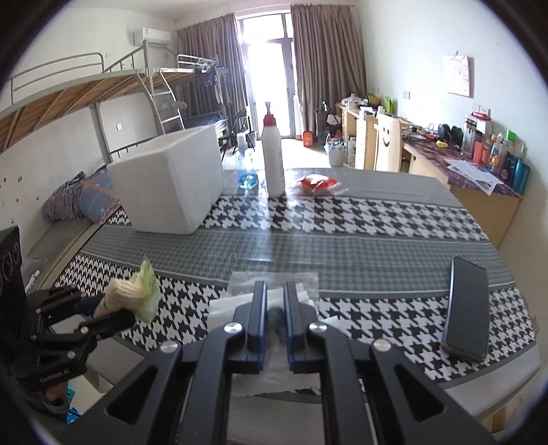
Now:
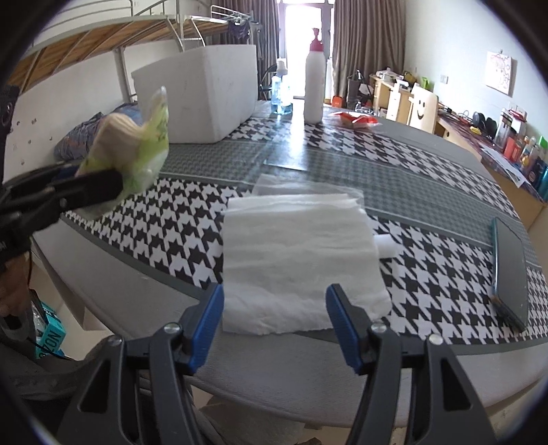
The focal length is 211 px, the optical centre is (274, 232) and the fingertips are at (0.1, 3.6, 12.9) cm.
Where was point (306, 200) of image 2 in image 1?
[268, 298]
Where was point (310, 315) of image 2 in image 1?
[271, 384]
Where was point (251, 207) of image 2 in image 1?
[227, 309]
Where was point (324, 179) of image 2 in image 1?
[285, 268]
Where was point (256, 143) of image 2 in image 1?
[226, 232]
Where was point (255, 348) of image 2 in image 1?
[239, 408]
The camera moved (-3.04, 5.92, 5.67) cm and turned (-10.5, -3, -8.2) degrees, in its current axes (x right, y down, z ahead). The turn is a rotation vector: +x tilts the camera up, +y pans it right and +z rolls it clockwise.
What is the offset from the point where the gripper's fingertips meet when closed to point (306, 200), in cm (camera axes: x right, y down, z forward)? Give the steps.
Same point in image 1: (268, 298)
Lens distortion: too large to triangulate
Depth ≈ 17.5 cm
Right of the camera ≈ 2.7 cm
Down from the camera ≈ -2.8 cm
Offset = (right, down, depth) − fingertips = (2.7, -2.8, 17.5) − (0.1, 3.6, 12.9) = (2.6, -6.4, 4.6) cm
If I closed now, would that point be between the fingertips? no
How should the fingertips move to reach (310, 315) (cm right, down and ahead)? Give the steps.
Same point in image 1: (271, 384)
Lens distortion: too large to triangulate
Depth ≈ 12.5 cm
Right of the camera ≈ 2.3 cm
Down from the camera ≈ 5.2 cm
Offset = (right, down, depth) − fingertips = (2.3, 5.2, 12.5) − (0.1, 3.6, 12.9) = (2.2, 1.6, -0.4) cm
If I closed now, would that point be between the fingertips? maybe
